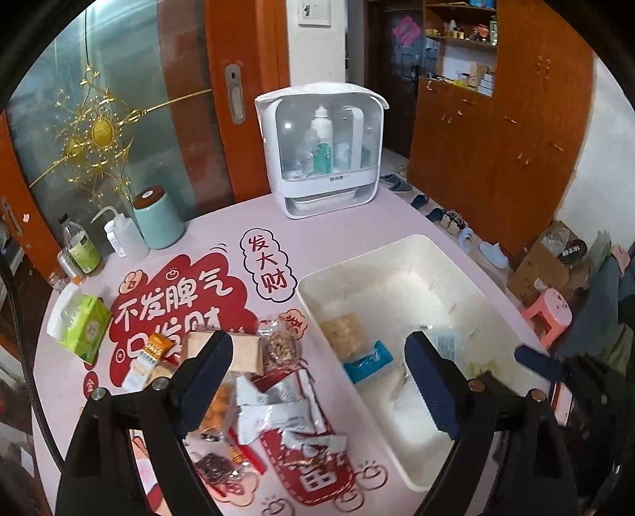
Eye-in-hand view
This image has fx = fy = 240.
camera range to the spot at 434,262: 0.39 m
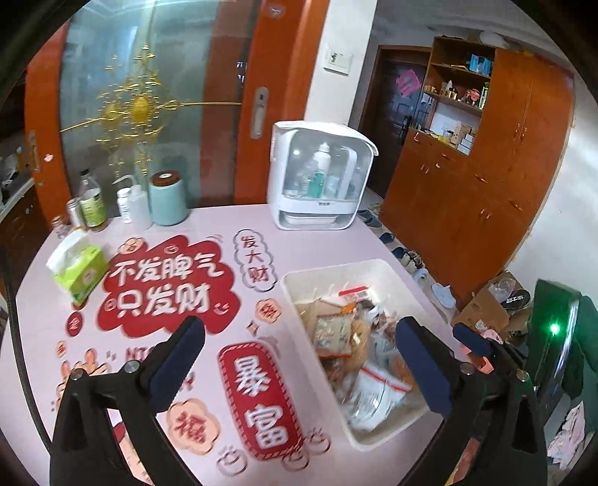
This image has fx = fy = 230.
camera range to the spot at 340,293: 0.50 m
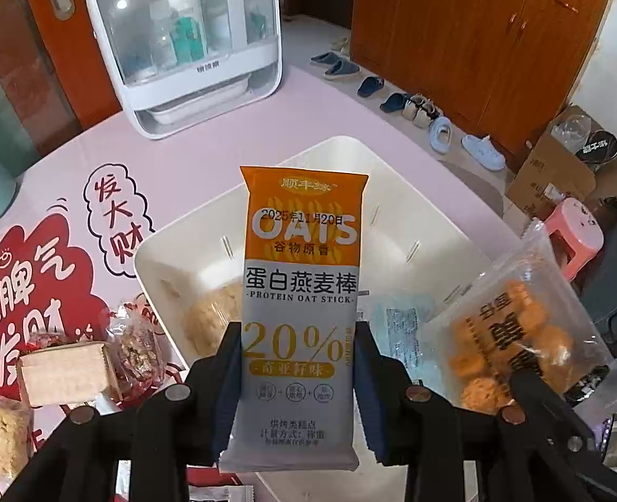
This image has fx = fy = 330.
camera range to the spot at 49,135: 0.46 m
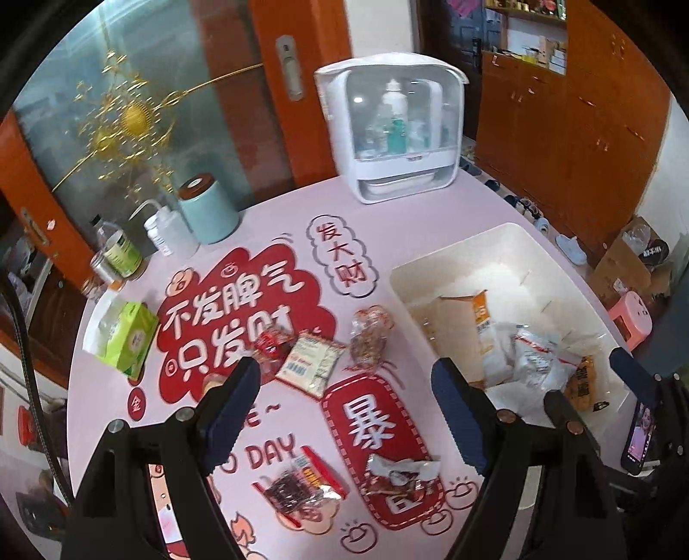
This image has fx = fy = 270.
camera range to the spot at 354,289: 0.42 m
